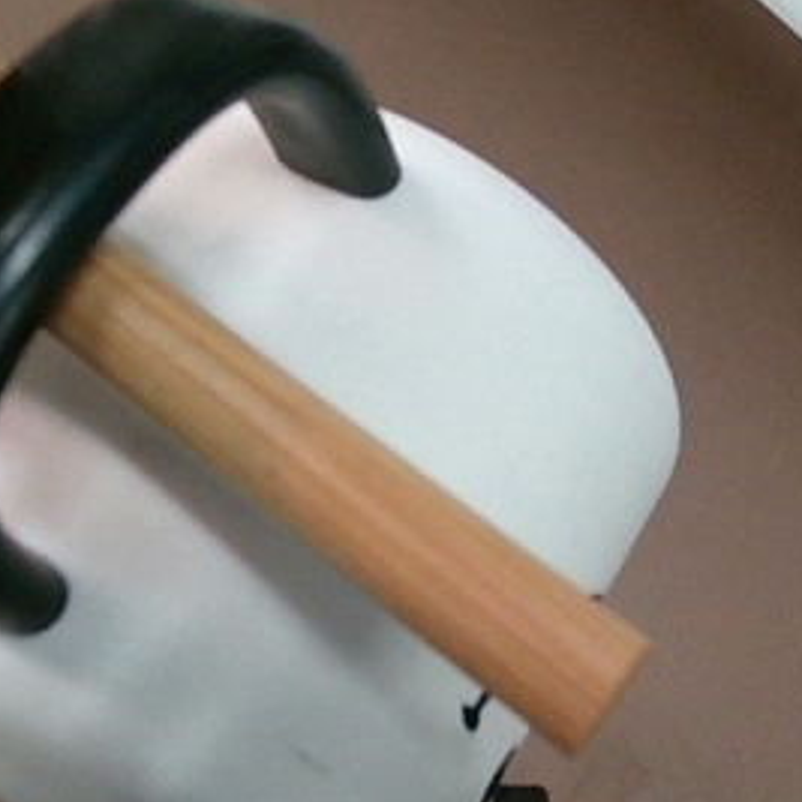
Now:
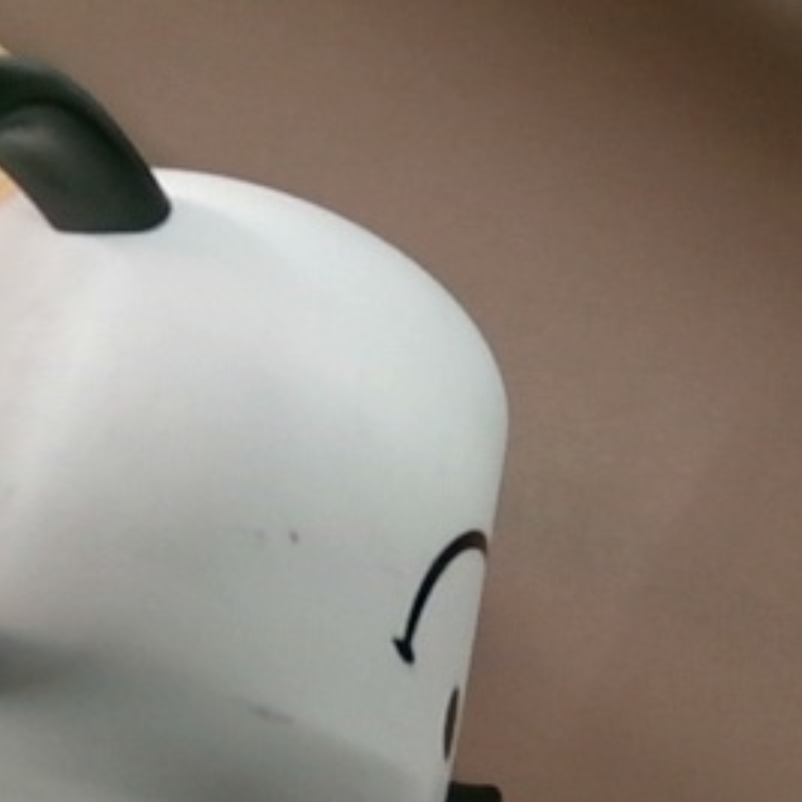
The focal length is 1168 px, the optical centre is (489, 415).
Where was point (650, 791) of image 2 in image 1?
out of view
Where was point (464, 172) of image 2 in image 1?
[699, 401]
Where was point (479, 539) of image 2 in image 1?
moved
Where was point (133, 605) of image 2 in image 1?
moved
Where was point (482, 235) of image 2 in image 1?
[709, 473]
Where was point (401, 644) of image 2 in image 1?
moved
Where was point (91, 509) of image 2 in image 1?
moved
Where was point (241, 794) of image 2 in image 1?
moved
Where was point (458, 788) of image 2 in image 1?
on the gripper
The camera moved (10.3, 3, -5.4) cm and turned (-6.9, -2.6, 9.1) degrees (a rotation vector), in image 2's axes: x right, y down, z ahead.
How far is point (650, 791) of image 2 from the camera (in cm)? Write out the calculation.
Same point in image 1: out of view, so can't triangulate
Estimated depth ≈ 48.6 cm
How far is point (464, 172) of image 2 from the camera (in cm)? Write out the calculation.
Same point in image 1: (699, 401)
Lens distortion: small
Corrected for the turn = (699, 401) rotated by (6.9, 2.6, -9.1) degrees = (740, 221)
Disparity in x = 740 - 464 = 276 px
Pixels from centre = 740 - 489 = 251 px
Depth = (focal length * move right - pixels from centre * move ahead) / disparity = (1168 * 10.3 - 251 * (-5.4)) / 276 = (12030.4 - (-1355.4)) / 276 = 13385.8 / 276 = 48.5 cm
